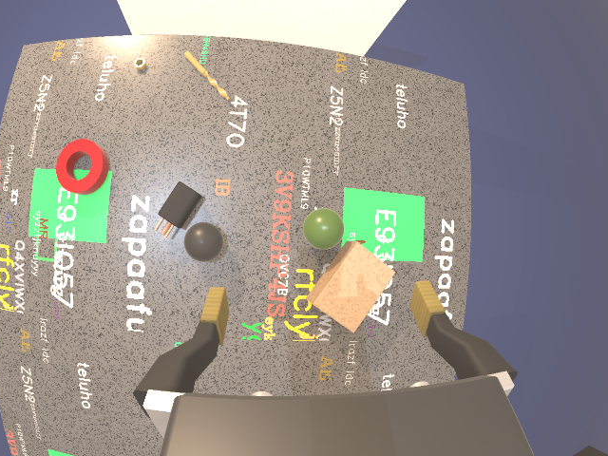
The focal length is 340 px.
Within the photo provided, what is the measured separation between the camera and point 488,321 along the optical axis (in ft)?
4.06

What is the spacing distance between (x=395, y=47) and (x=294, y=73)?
1.05 meters

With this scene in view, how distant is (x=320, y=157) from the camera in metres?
0.37

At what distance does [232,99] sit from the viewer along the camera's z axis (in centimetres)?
35.1

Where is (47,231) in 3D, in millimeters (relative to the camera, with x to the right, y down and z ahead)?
(-288, 4, 301)

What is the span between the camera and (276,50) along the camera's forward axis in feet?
1.19

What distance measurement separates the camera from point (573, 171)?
4.626 ft

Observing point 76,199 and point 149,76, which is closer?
point 76,199

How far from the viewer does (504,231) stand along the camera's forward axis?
1.27 m

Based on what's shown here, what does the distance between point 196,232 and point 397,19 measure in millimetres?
1357

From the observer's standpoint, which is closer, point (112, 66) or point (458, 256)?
point (112, 66)

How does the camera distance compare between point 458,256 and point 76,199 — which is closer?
point 76,199

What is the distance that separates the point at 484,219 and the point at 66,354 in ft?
4.57

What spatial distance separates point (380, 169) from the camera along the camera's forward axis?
0.39 metres

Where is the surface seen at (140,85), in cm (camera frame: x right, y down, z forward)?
(-18.6, -16.5, 32.9)

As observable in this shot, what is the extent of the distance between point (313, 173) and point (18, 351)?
16.68 inches

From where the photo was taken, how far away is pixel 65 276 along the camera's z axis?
0.30 m
